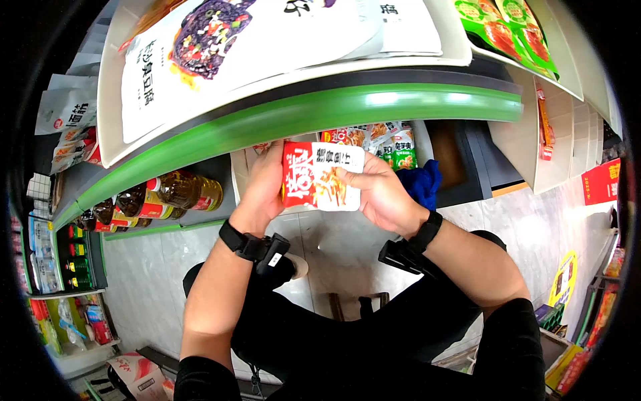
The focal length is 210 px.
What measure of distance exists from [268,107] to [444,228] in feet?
0.821

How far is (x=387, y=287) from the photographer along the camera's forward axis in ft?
2.304

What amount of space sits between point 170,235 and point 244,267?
848 mm

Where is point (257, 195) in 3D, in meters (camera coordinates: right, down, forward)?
(-0.084, -0.007, 0.268)

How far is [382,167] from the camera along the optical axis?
26.3 cm

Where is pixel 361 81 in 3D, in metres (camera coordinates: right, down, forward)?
(0.037, -0.106, 0.159)

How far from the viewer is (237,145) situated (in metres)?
0.196

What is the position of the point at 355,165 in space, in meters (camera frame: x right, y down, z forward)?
(0.049, -0.049, 0.283)

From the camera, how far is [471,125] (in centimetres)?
33.2

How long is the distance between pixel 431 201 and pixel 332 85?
377 mm

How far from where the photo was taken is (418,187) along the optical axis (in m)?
0.423

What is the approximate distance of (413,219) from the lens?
0.240 m

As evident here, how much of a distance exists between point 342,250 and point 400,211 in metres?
0.530

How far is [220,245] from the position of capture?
0.253 metres

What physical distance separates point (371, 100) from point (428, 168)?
33.1 cm

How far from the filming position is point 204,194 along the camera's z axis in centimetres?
54.9

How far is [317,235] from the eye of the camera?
76.7cm
